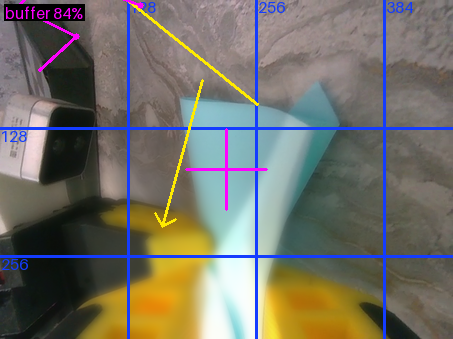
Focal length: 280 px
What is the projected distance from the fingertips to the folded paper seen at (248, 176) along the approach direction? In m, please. Approximately 0.031 m.
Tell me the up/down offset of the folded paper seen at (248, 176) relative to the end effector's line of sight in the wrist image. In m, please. Up: 0.021 m.
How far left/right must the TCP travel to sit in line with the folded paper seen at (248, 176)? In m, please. Right: 0.007 m.
